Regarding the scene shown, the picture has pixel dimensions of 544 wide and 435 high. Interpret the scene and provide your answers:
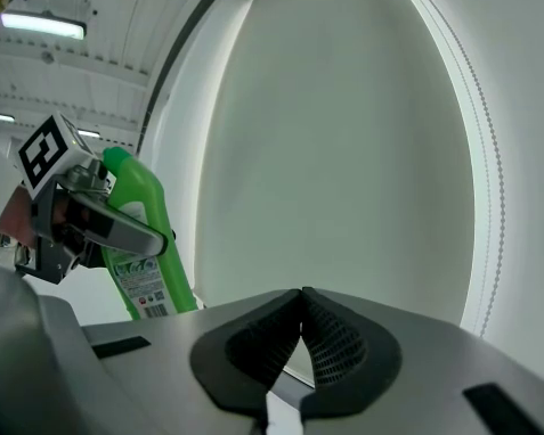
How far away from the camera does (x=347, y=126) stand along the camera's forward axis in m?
0.26

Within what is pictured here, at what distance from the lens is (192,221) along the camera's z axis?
695 mm

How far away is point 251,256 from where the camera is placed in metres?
0.43

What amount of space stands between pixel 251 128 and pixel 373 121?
0.34 m

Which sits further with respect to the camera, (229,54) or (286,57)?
(229,54)

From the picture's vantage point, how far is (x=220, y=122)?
1.981ft

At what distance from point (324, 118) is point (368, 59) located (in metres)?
0.15

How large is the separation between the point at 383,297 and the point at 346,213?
14.1 centimetres

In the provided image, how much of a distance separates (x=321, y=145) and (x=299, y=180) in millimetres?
80

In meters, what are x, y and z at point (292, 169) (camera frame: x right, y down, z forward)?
(0.041, -0.099, 0.342)

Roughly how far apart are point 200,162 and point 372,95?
2.161ft

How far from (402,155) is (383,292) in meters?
0.20

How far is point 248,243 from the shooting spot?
0.44 meters

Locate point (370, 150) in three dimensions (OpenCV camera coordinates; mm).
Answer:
(151, -103, 228)

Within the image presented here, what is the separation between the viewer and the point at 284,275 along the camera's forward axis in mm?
350

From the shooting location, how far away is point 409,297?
0.18m

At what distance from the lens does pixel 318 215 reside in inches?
11.61

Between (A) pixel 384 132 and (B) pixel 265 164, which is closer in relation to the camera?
(A) pixel 384 132

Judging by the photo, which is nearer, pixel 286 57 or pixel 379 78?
pixel 379 78

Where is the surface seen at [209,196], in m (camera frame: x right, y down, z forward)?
(-0.227, -0.073, 0.616)

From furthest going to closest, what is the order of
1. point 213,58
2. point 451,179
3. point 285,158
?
1. point 213,58
2. point 285,158
3. point 451,179

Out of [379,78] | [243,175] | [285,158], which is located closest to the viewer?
[379,78]

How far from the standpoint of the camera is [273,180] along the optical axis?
0.38m
